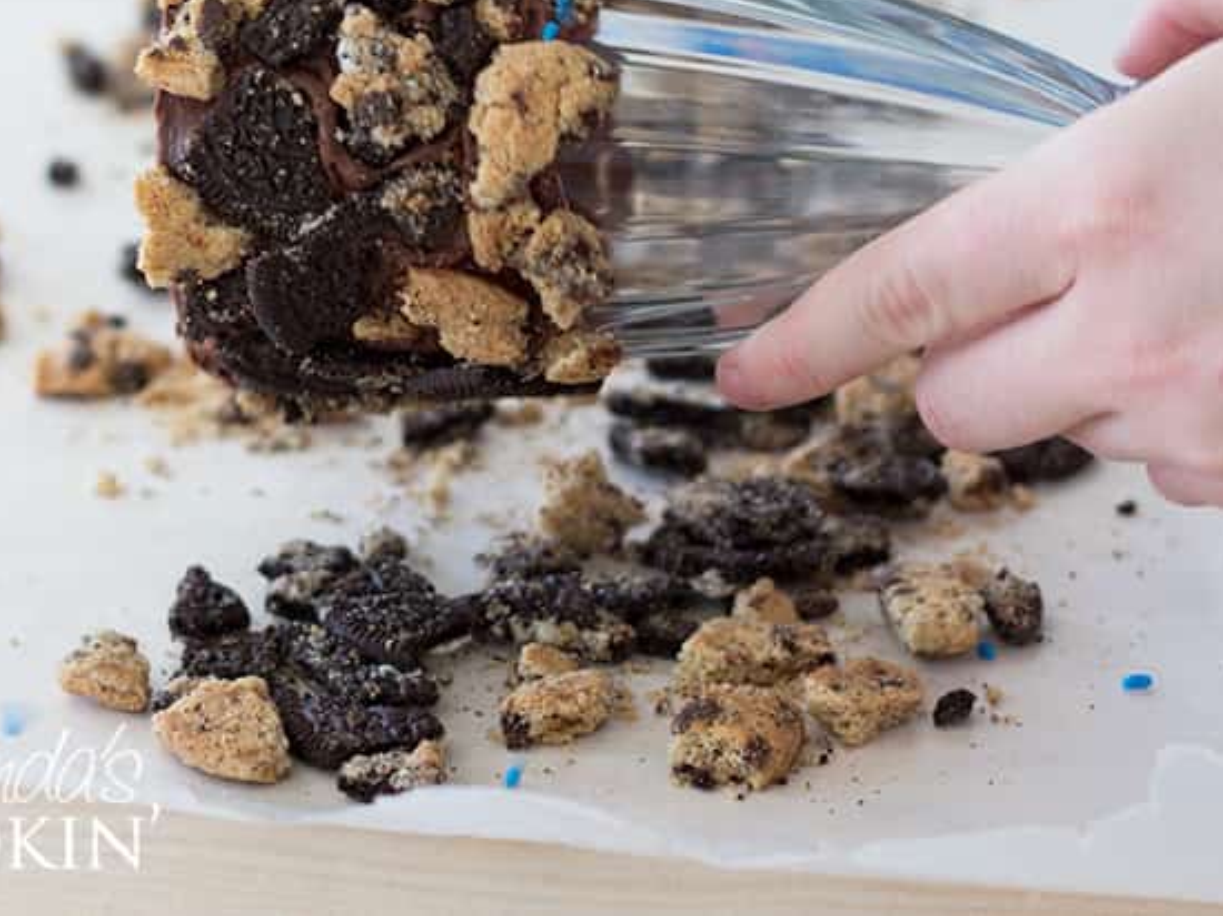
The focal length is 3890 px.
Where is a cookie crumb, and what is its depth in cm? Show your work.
Position in the image: (532, 112)
Endpoints: (472, 198), (581, 47)
Size in the image = √((581 - 472)² + (198 - 47)²) = 186 px
Physical size ≈ 2.7 cm
Depth = focal length · physical size / size in the image = 3890 · 2.7 / 186 = 56.5 cm
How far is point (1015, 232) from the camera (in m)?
0.546
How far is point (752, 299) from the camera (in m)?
0.597
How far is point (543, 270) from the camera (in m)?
0.569
